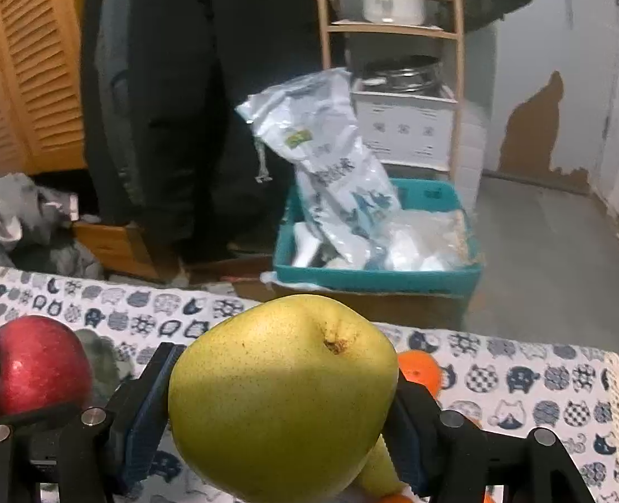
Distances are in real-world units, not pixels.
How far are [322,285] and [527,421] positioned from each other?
14.82 inches

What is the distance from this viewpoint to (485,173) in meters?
1.509

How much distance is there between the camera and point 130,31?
1.533ft

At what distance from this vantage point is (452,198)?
67.8 centimetres

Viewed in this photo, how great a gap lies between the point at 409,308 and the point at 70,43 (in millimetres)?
918

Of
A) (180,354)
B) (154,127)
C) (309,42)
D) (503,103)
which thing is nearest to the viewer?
(180,354)

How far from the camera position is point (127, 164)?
0.624 metres

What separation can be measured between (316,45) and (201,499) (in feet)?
2.608

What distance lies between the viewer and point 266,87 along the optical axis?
0.584 metres

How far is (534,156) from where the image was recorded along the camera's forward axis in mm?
1372

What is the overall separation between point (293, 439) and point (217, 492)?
0.950ft

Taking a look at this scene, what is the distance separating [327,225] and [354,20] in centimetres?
57.1

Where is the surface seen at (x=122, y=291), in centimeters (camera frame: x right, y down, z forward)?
(-29.5, 6.2, 48.7)

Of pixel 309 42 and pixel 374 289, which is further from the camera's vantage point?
pixel 309 42

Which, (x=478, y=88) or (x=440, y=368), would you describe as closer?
(x=440, y=368)

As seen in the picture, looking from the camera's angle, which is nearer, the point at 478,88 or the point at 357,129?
the point at 357,129

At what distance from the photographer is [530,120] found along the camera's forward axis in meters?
1.274

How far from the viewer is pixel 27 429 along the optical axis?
0.094m

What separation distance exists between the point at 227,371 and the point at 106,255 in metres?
1.103

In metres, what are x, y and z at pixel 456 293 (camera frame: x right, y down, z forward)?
(0.252, 0.069, 0.547)

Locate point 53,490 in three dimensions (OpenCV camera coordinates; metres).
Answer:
(-0.288, 0.280, 0.242)

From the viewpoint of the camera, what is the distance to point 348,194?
1.951 feet

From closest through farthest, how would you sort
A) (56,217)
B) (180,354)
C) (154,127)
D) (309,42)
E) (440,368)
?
1. (180,354)
2. (440,368)
3. (154,127)
4. (309,42)
5. (56,217)
